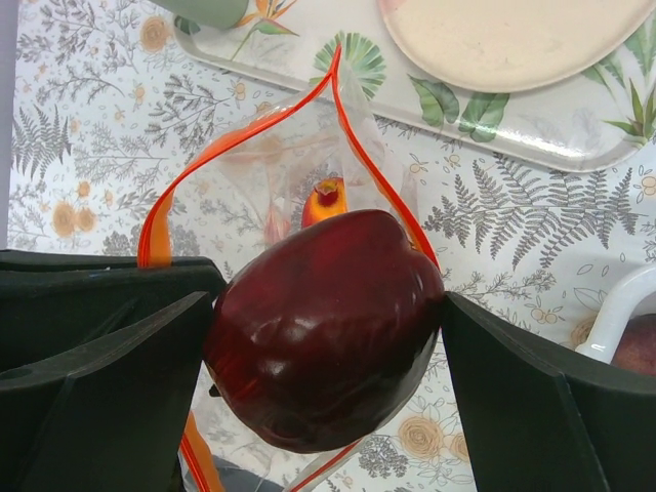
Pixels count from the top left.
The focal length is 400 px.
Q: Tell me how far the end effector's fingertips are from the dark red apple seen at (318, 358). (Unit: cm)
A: 3.9
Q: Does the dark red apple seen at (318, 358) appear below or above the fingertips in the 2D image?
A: below
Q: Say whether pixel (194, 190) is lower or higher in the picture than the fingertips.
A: higher
